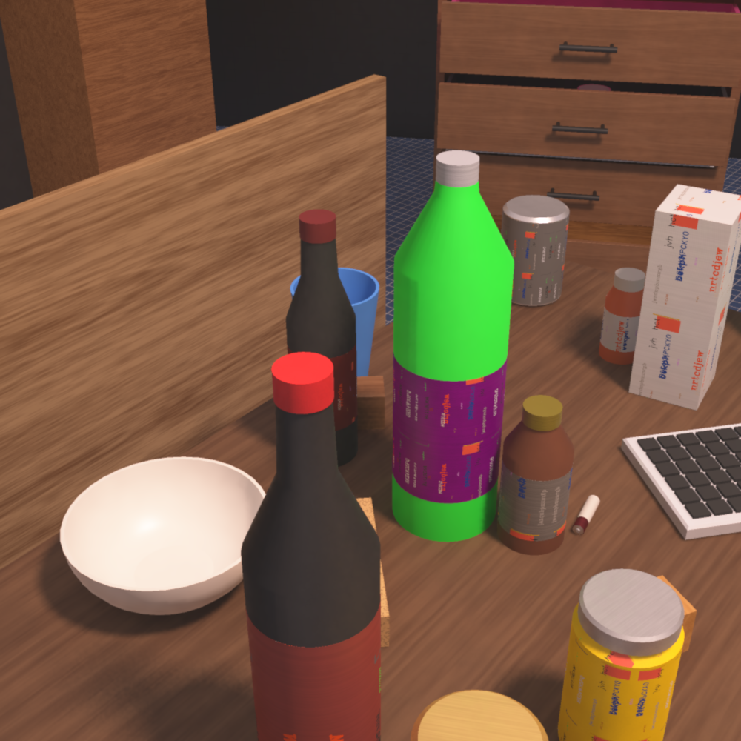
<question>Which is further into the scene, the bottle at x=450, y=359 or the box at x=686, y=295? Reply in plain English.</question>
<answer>Ranking the bottle at x=450, y=359 and the box at x=686, y=295 by depth, the farther comes out as the box.</answer>
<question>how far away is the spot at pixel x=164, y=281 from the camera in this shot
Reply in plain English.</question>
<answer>The spot at pixel x=164, y=281 appears at a camera distance of 1173 mm.</answer>
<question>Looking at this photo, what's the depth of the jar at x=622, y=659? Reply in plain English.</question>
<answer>In camera coordinates, the jar at x=622, y=659 has a depth of 602 mm.</answer>
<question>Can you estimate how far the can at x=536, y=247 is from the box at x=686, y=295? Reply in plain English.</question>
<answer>The box at x=686, y=295 and the can at x=536, y=247 sit about 230 mm from each other.</answer>
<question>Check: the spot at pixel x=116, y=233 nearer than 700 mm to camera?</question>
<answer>No.</answer>
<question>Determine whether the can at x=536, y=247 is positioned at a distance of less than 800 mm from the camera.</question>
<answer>No.</answer>
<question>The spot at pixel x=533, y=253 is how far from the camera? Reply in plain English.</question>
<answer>The camera sees the spot at pixel x=533, y=253 at a depth of 1155 mm.</answer>
